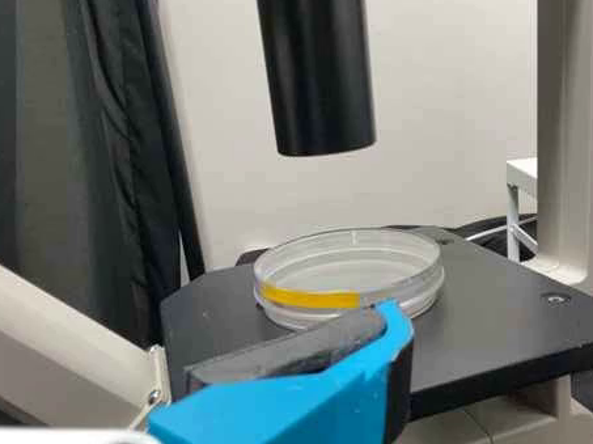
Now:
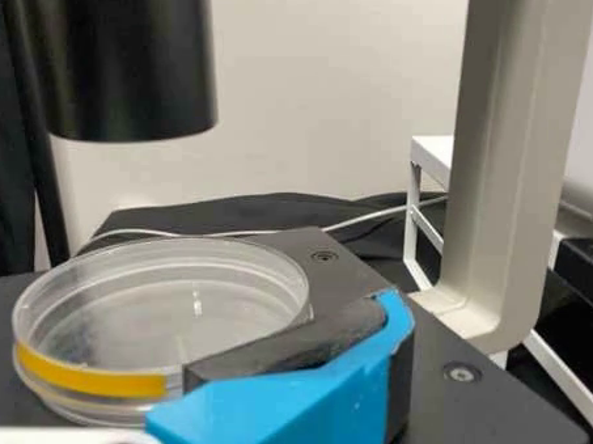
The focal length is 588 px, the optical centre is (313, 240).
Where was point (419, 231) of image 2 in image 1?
[520, 244]
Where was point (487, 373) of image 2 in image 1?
[574, 297]
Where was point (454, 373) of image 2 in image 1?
[550, 299]
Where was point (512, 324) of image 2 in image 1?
out of view
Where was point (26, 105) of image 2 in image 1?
[173, 169]
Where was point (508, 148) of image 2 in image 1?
[578, 142]
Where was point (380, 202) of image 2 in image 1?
[482, 226]
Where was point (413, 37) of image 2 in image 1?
[500, 74]
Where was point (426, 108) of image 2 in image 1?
[519, 137]
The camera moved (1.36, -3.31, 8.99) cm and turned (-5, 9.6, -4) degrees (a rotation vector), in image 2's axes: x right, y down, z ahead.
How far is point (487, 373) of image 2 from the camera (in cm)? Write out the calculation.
Same point in image 1: (574, 297)
Lens distortion: small
Without the rotation = (574, 297) rotated by (5, -9.6, 4) degrees = (460, 257)
Shift in y = 257 - 373 = -116 px
Pixels from centre = 257 - 240 = 17 px
Depth = (focal length * move down - pixels from centre * move ahead) / shift = (588 * (-3.31) - 17 * 8.99) / (-116) = (-1946.28 - 152.83) / (-116) = -2099.11 / (-116) = 18.1 cm
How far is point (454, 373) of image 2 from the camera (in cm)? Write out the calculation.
Same point in image 1: (550, 299)
Lens distortion: small
Without the rotation = (550, 299) rotated by (5, -9.6, 4) degrees = (438, 258)
Shift in y = 258 - 373 = -115 px
Pixels from centre = 258 - 240 = 18 px
Depth = (focal length * move down - pixels from centre * move ahead) / shift = (588 * (-3.31) - 18 * 8.99) / (-115) = (-1946.28 - 161.82) / (-115) = -2108.1 / (-115) = 18.3 cm
